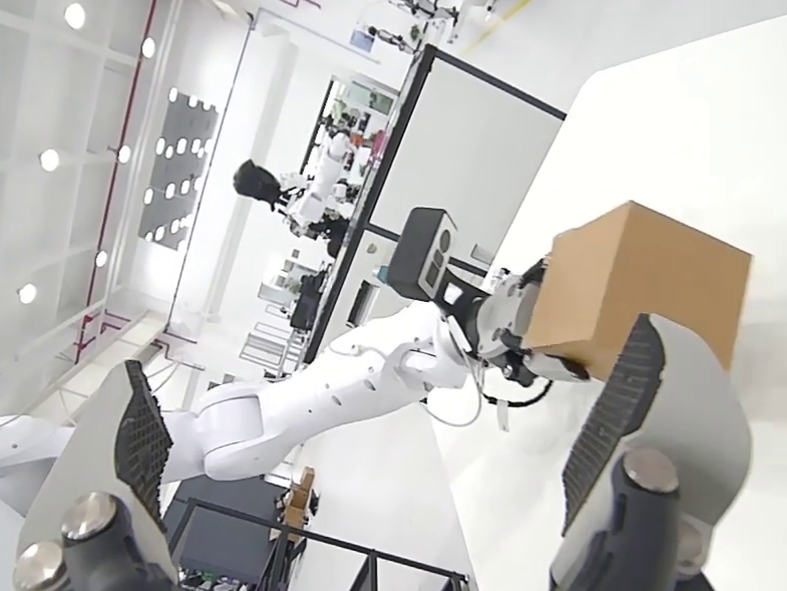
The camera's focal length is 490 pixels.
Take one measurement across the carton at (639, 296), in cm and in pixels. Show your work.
Real size ≈ 11.2 cm
Endpoints: (546, 270), (738, 325)
Apparent size = √((738 - 546)² + (325 - 270)²) = 200 px
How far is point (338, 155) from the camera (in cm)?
212.2
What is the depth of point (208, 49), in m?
5.809
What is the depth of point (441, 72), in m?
0.940
